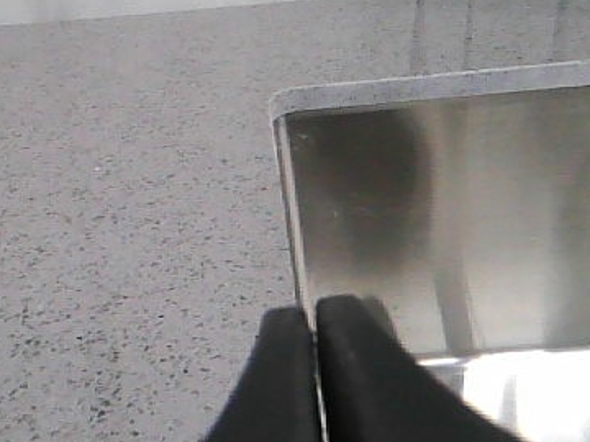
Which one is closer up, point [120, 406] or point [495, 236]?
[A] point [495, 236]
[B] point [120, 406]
[B] point [120, 406]
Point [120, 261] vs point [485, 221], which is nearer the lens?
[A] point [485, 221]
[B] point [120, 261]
[B] point [120, 261]
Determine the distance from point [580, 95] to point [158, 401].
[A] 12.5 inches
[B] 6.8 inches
[A] 12.5 inches
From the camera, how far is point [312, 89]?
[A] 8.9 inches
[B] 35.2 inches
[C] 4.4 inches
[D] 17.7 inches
[D] 17.7 inches
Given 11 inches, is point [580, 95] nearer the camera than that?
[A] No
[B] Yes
[A] No
